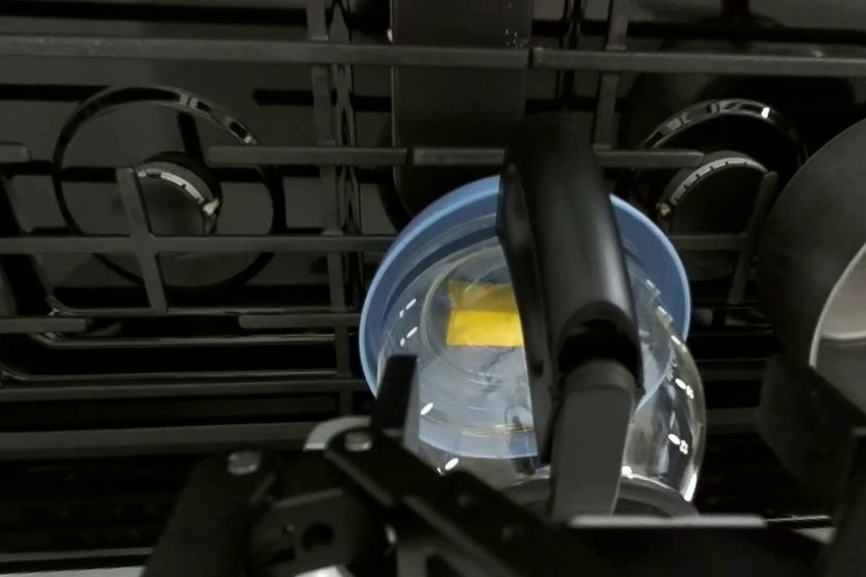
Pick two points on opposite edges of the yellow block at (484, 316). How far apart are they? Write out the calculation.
True size ≈ 3.5 cm
Endpoints: (484, 345), (485, 284)
Size in pixels = √((485 - 484)² + (345 - 284)²) = 61 px
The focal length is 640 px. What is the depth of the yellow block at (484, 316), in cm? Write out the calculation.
Depth = focal length × true size / size in pixels = 640 × 3.5 / 61 = 36.7 cm
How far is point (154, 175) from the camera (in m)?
0.366
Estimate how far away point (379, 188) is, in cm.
36.7
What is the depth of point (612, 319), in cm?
16.3
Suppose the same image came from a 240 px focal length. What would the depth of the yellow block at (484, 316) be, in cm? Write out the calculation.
Depth = focal length × true size / size in pixels = 240 × 3.5 / 61 = 13.8 cm
